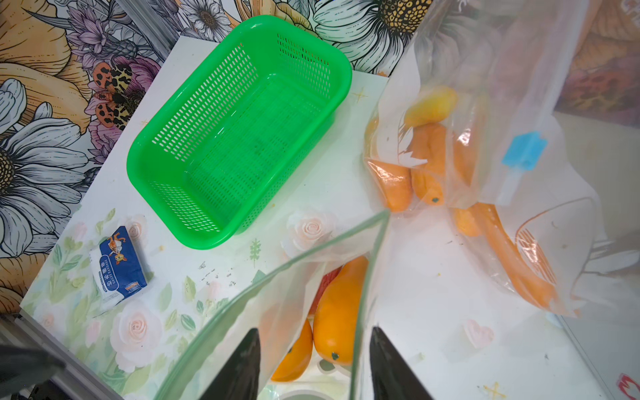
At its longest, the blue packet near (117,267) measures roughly four inches.
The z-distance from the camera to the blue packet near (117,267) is sixteen inches.
